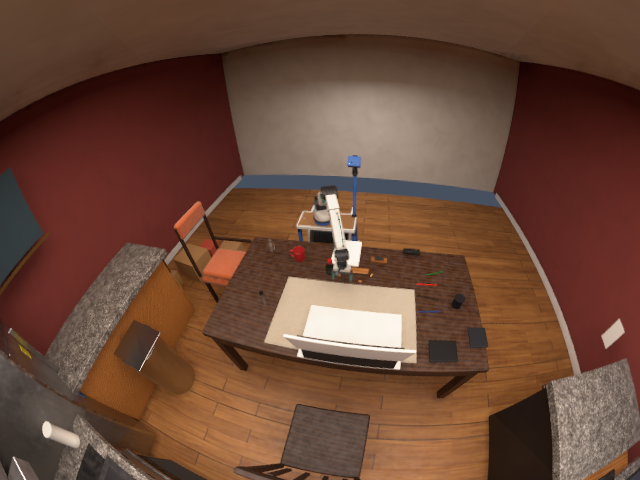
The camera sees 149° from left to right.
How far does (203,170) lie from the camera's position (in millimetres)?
3729

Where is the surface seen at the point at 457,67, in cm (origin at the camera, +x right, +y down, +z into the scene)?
(224.6, -281.8, 285.6)

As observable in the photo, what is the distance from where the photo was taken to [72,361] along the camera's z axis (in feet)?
3.219

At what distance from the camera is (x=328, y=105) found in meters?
3.839

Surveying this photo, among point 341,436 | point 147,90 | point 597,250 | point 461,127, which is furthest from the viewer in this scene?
point 461,127

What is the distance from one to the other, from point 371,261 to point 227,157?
379.6cm

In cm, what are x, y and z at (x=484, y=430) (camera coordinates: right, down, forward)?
(137.8, 159.5, 127.3)

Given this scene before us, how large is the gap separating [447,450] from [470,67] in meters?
4.975

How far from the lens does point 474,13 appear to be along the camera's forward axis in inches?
39.50

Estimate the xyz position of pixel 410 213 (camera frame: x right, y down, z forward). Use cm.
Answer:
(141.2, -41.3, 363.1)

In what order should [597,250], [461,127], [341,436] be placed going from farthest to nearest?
1. [461,127]
2. [597,250]
3. [341,436]

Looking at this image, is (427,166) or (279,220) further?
(427,166)

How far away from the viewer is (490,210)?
360.8 centimetres

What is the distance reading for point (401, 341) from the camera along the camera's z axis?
52.97 inches

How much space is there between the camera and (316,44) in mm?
3137

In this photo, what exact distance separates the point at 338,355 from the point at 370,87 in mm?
3968

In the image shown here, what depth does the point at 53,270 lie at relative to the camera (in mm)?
1338

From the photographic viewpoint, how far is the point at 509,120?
3.112m

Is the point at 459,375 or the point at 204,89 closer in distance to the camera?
the point at 459,375

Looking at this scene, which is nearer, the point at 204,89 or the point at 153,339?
the point at 153,339

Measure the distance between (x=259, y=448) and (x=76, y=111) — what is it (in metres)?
3.533

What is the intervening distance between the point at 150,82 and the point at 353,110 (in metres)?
3.238

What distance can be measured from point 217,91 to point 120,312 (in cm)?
397.0
